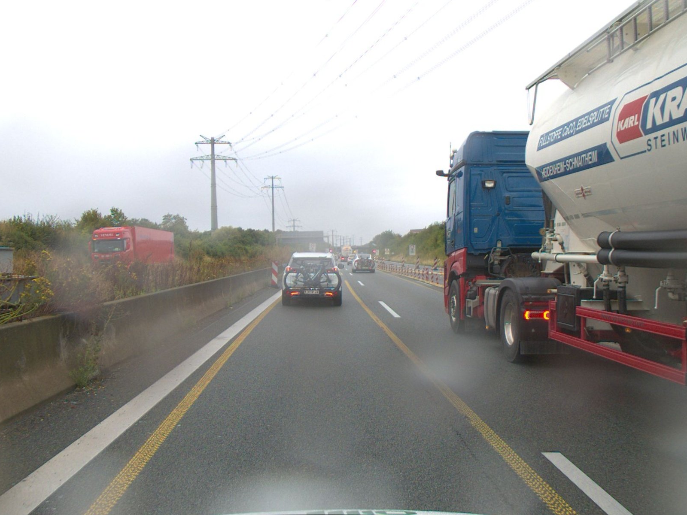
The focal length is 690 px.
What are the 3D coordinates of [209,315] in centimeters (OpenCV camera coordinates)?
(-319, 132, 1649)

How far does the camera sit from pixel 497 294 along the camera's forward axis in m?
11.2

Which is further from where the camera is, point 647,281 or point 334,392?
point 334,392

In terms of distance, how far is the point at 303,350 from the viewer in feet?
36.5

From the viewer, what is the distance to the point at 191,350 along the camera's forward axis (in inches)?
429

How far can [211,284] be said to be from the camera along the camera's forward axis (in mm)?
17922

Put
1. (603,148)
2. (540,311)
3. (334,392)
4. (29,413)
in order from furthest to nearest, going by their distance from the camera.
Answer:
(540,311)
(334,392)
(603,148)
(29,413)

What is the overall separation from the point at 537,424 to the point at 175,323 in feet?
27.3

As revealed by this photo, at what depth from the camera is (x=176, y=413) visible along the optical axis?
6707mm

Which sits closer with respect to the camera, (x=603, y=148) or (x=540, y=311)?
(x=603, y=148)

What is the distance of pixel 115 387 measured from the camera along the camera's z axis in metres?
7.90

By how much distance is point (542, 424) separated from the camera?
6.39 m

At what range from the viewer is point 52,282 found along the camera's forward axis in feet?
26.9

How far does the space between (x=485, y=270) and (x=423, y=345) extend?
2.01m

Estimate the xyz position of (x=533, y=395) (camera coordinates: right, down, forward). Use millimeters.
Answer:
(2090, 1455, 7705)

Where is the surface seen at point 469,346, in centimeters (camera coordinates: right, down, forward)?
(215, 144, 1187)

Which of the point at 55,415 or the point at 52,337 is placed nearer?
the point at 55,415

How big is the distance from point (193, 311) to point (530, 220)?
725cm

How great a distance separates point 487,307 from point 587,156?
17.0ft

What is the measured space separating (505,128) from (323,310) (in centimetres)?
816

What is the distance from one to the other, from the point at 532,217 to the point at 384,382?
5.57 m

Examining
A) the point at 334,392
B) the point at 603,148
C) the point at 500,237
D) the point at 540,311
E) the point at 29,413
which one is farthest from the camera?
the point at 500,237

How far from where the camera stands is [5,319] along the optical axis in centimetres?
703
